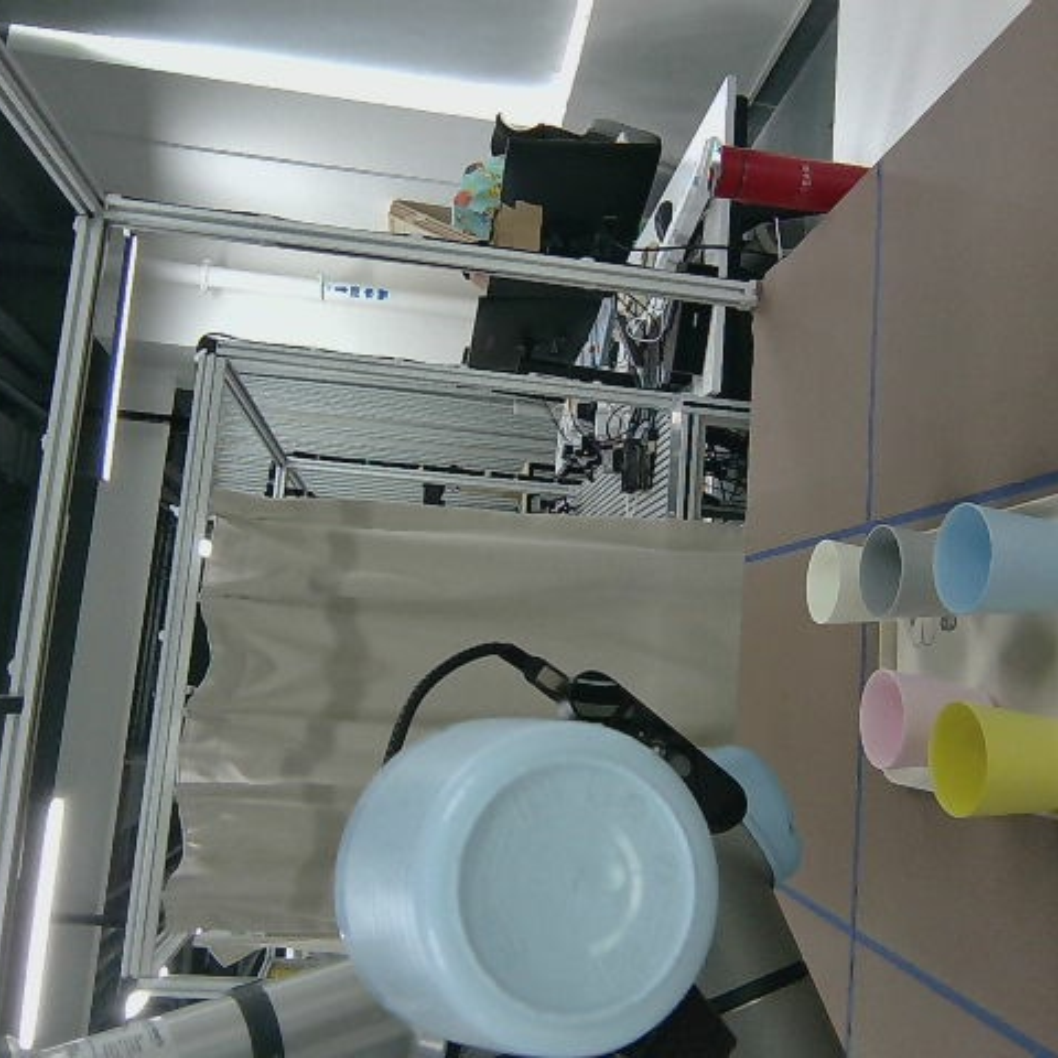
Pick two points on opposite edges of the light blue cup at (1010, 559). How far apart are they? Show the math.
True size ≈ 6.5 cm
Edge pixels: (1010, 512), (1010, 611)
Apparent size = 611 − 512 = 99 px
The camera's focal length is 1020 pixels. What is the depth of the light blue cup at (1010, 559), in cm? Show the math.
Depth = focal length × true size / apparent size = 1020 × 6.5 / 99 = 67.0 cm
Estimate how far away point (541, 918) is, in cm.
25.7
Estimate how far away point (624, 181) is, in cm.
219.6
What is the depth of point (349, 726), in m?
1.90
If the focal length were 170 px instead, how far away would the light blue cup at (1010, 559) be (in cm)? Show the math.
Depth = focal length × true size / apparent size = 170 × 6.5 / 99 = 11.2 cm
